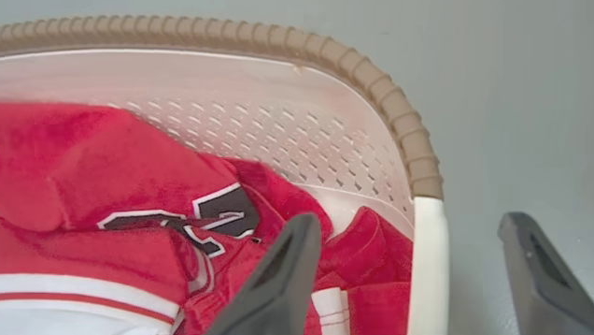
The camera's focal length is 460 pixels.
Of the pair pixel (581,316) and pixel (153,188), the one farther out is pixel (153,188).
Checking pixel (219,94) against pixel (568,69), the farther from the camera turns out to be pixel (568,69).
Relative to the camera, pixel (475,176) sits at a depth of 0.266 m.
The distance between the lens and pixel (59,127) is 0.260 m.
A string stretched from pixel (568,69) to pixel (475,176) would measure 0.090 m.
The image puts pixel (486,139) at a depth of 0.270 m.
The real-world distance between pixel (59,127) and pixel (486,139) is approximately 0.236 m.
